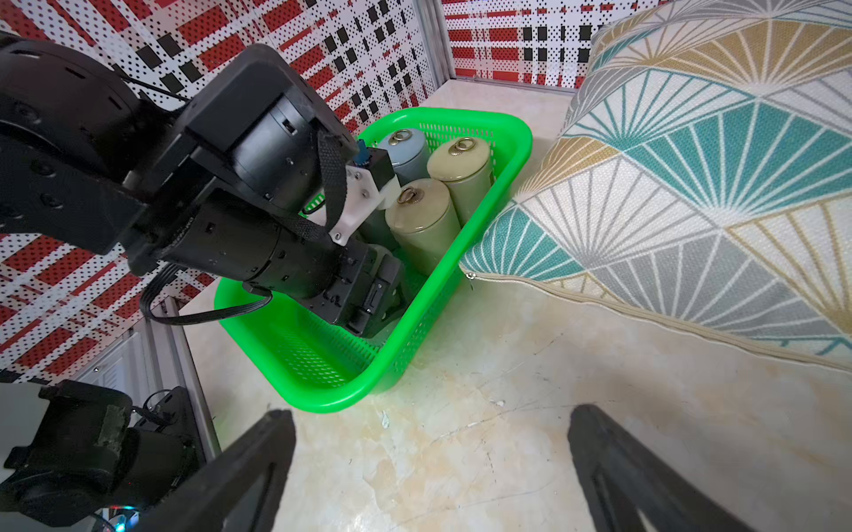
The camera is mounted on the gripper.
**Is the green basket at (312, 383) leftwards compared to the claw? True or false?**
true

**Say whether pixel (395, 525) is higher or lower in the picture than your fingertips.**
lower

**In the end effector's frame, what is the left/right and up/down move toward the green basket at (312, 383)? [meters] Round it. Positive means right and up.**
(-0.10, -0.12)

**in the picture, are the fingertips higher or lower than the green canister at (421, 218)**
lower

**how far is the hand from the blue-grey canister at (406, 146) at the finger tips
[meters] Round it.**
0.37

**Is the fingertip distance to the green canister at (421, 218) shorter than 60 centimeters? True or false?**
true

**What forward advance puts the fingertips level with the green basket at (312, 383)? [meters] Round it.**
0.13

